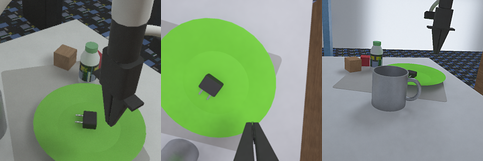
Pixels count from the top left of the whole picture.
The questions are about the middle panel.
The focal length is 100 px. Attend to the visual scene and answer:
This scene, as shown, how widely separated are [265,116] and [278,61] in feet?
0.413

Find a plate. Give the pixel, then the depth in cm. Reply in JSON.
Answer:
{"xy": [221, 60], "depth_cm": 19.8}

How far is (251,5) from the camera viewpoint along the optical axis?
0.174 meters

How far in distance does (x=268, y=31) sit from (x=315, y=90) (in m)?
0.693

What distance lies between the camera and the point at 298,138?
0.250 meters

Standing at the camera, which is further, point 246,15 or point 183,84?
point 183,84

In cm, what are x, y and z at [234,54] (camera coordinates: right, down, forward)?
(-1.4, -4.8, 19.2)

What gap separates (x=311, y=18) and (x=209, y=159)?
0.907 m

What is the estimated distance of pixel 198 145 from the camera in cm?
26.9

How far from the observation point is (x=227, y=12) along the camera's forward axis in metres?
0.178

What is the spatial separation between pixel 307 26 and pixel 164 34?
25.7cm

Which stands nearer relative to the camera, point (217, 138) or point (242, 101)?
point (242, 101)

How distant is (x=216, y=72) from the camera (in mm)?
205

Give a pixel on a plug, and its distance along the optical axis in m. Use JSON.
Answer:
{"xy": [210, 85], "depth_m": 0.193}

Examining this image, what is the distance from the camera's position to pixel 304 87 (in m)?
0.212

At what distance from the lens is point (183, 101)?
0.729 ft

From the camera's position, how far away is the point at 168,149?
0.236m

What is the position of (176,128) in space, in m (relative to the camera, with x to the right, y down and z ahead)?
(-0.157, 0.117, 0.254)
